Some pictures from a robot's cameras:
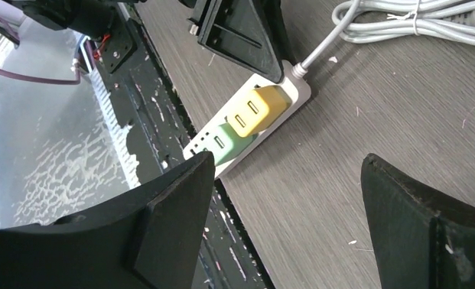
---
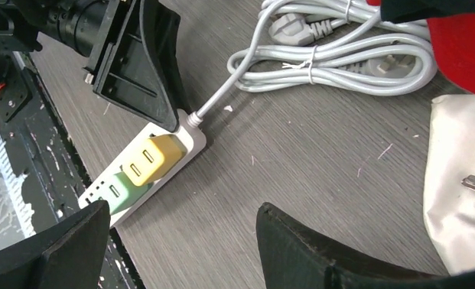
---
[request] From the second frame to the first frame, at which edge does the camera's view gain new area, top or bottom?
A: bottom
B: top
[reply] A
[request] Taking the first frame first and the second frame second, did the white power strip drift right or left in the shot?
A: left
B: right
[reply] A
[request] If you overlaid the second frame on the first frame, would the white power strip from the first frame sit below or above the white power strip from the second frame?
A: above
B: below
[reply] A
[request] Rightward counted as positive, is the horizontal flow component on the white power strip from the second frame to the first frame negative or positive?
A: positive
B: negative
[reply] A
